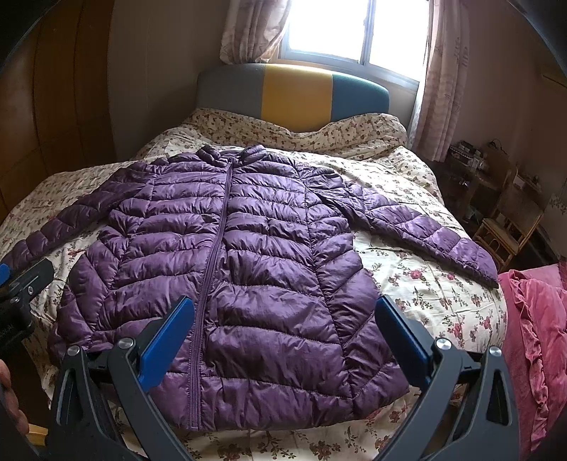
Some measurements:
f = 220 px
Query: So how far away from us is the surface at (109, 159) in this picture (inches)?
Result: 52.9 inches
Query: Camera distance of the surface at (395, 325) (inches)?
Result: 3.4 inches
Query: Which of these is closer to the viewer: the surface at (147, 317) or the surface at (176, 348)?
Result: the surface at (176, 348)
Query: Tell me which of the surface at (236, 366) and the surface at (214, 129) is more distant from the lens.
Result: the surface at (214, 129)
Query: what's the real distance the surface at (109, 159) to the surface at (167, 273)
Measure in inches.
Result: 73.8 inches
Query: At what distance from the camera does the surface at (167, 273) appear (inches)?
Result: 10.2 inches
